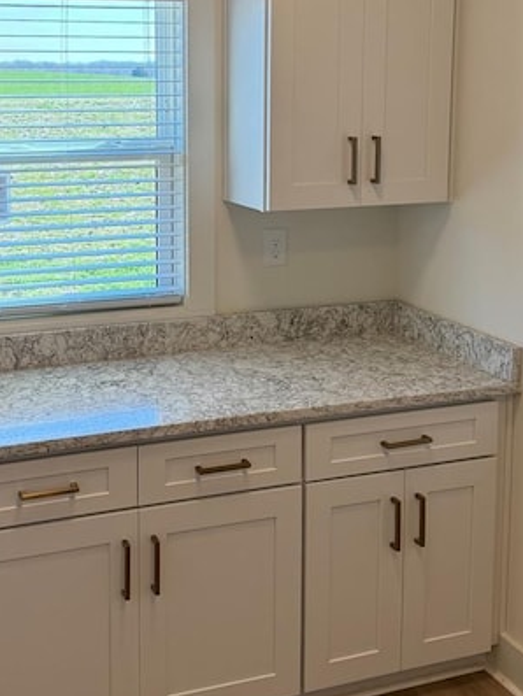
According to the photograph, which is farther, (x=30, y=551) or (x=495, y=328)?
(x=495, y=328)

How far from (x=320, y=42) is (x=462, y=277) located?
33.4 inches

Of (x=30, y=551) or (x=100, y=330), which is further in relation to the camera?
(x=100, y=330)

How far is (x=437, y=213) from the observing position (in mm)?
3161

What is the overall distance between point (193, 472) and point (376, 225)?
1198mm

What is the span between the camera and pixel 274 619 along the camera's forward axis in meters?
2.78

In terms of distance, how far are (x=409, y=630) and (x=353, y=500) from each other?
0.44 m

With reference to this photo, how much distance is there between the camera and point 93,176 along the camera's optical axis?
291 cm

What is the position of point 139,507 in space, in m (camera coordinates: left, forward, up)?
(0.31, 2.54, -0.39)

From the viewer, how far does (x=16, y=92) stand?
108 inches

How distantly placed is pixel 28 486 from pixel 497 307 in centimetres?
142

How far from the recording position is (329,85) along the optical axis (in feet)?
9.14

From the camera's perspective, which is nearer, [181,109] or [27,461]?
[27,461]

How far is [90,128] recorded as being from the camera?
286 centimetres

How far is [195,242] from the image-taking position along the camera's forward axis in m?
3.07

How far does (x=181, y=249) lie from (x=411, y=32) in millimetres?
956

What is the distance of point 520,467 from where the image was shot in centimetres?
295

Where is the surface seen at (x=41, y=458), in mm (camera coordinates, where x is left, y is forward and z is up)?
(524, 2392, -257)

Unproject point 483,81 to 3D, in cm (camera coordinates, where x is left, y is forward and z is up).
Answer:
(-65, 286, 78)

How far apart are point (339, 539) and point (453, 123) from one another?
126cm

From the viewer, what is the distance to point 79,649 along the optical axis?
8.42 ft
